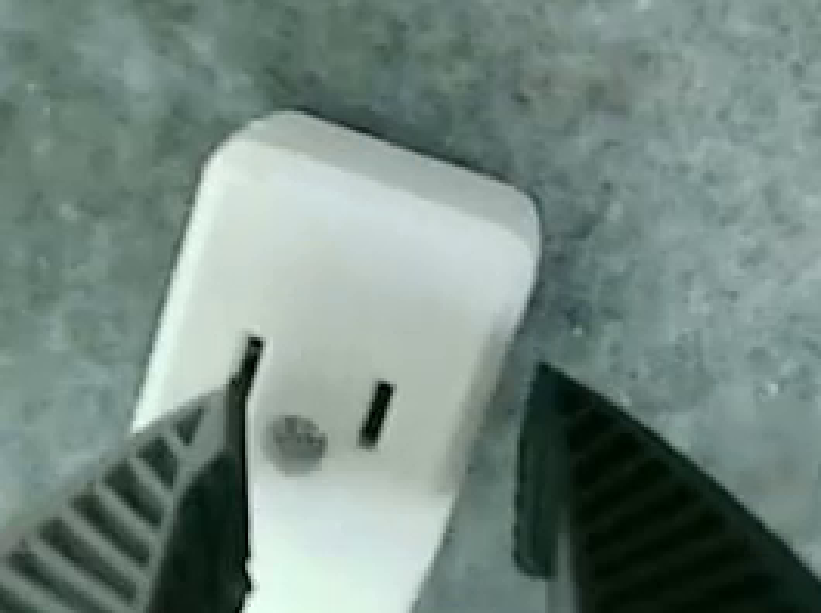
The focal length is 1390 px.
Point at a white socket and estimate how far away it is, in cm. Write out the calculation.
Pixel: (351, 261)
Edges: (145, 377), (458, 484)
Apparent span = √((458 − 145)² + (484 − 377)²) = 331 px
Real span ≈ 2.9 cm
Depth = focal length × real span / apparent span = 1390 × 2.9 / 331 = 12.2 cm
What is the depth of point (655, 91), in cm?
12.8
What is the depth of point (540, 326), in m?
0.136
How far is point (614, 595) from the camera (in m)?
0.097
